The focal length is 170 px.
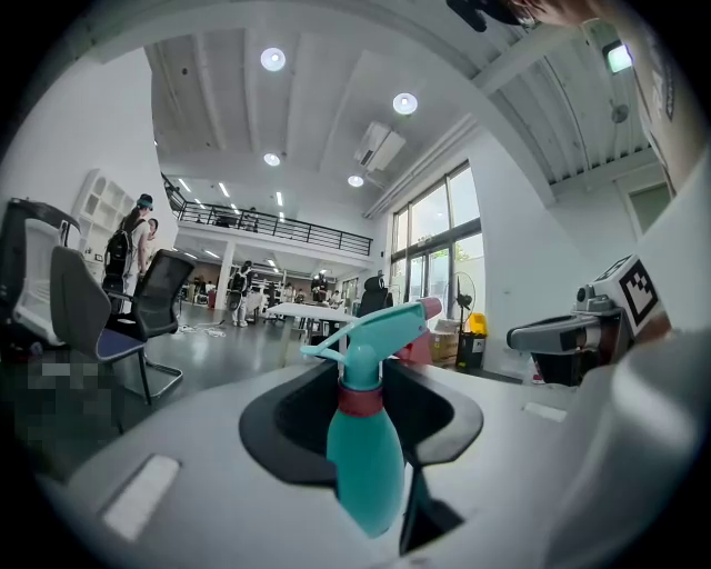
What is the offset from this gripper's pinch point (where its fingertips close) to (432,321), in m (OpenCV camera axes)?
(1.757, 0.909, 3.650)

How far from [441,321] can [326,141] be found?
622.5 cm

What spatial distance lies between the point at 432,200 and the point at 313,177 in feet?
15.43

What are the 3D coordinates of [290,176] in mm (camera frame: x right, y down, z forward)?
(-2710, -4206, 5817)

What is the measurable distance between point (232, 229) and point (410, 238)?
590.6cm

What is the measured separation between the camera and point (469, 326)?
2.47 m

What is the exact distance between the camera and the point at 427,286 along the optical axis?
4.14m

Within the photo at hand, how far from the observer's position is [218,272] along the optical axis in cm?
646.6

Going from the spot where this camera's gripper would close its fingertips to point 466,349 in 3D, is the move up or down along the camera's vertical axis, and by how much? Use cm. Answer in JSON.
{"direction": "down", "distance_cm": 99.8}

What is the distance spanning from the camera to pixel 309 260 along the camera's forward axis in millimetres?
6407

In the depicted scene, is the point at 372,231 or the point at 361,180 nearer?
the point at 361,180

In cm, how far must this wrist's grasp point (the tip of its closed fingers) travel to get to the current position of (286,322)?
91.0

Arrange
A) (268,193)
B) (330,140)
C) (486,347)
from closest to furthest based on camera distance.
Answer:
(486,347)
(330,140)
(268,193)

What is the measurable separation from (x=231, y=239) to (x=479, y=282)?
7.01 meters

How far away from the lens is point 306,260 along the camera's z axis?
643.6 centimetres

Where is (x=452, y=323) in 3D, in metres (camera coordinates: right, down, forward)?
(1.713, 0.777, 2.785)

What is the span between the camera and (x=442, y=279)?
367.2cm

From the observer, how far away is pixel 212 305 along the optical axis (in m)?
4.47

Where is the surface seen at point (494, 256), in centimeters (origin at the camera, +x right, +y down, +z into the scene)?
(220.9, -40.9, 227.9)

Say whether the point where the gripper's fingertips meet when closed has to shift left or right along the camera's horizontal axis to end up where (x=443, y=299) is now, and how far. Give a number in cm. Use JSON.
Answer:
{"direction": "right", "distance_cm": 189.0}

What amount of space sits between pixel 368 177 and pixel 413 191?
5.318 feet

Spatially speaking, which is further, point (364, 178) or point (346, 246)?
point (346, 246)

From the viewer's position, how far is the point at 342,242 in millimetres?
6382

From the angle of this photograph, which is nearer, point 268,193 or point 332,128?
point 332,128

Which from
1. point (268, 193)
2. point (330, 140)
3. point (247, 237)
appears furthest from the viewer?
point (268, 193)

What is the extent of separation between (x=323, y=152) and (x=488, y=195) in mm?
5191

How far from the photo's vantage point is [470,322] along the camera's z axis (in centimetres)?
246.7
